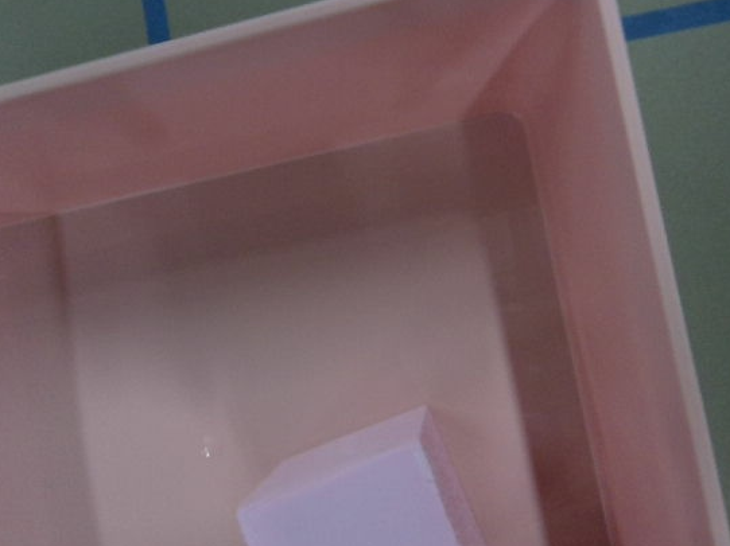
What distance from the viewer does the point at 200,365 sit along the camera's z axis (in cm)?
26.5

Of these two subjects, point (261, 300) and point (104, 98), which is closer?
point (104, 98)

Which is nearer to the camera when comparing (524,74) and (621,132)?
(621,132)

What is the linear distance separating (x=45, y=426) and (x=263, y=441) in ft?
0.323

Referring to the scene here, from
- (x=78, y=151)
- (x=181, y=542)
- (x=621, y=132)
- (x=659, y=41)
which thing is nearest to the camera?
(x=621, y=132)

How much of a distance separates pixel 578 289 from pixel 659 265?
0.281ft

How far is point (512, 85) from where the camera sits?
226mm

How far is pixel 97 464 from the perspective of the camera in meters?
0.271

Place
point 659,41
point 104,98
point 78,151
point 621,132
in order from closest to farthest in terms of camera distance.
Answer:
point 621,132 < point 104,98 < point 78,151 < point 659,41

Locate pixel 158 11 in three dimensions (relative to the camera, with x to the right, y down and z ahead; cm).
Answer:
(-9.1, -11.5, 27.4)

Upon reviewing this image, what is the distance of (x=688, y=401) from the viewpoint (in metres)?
0.146

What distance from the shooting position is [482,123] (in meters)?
0.251

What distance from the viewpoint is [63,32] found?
0.922 feet

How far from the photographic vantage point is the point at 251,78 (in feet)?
0.604

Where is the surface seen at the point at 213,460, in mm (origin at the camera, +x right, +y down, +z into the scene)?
(-64, 79, 263)

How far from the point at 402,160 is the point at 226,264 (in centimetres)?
8.6

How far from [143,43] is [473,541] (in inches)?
9.67

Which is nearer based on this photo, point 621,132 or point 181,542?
point 621,132

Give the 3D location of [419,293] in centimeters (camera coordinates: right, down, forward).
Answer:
(2.2, 0.9, 25.3)

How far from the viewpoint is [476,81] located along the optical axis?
0.219 metres

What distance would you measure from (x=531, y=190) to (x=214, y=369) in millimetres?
150

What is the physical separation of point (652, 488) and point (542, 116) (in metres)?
0.137

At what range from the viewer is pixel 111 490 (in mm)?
270
